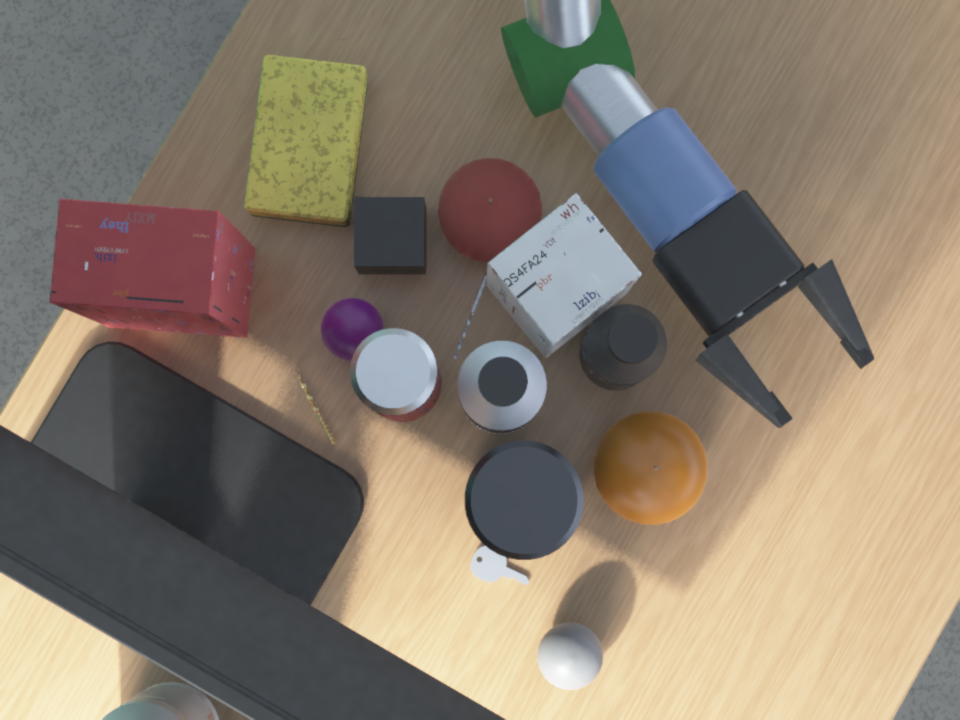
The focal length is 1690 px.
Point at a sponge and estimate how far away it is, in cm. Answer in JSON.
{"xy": [306, 141], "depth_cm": 114.1}
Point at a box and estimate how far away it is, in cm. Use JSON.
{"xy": [152, 268], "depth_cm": 99.9}
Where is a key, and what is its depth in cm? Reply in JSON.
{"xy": [493, 567], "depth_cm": 114.6}
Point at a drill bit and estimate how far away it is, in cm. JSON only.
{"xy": [471, 314], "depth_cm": 115.8}
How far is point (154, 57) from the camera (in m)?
1.874
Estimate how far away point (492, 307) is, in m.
1.162
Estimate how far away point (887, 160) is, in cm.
116.9
